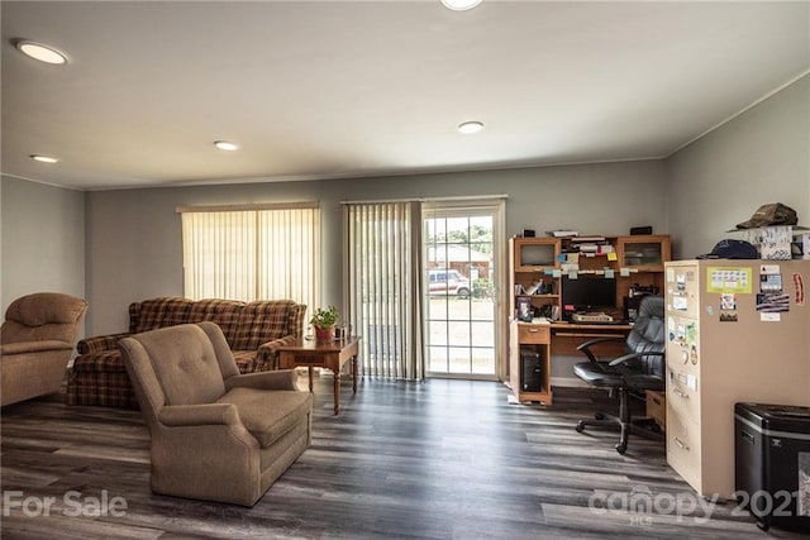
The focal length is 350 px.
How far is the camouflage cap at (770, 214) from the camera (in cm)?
206.6
